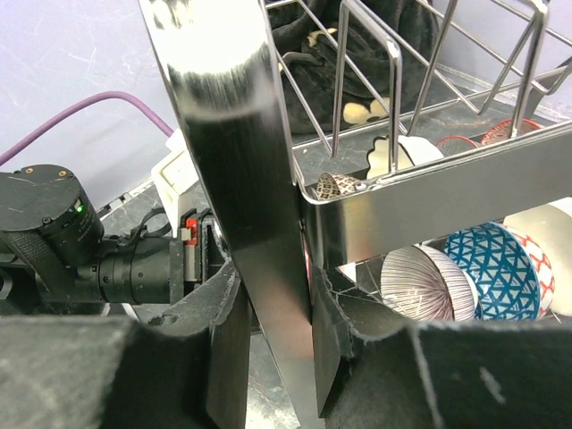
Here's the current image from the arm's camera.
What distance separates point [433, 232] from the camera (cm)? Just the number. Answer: 11.0
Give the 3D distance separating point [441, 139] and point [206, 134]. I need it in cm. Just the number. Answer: 58.3
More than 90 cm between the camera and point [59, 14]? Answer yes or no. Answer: No.
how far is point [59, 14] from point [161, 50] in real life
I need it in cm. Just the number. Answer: 57.6
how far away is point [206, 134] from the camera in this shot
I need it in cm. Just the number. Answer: 7.5
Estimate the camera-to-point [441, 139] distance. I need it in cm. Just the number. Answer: 57.7
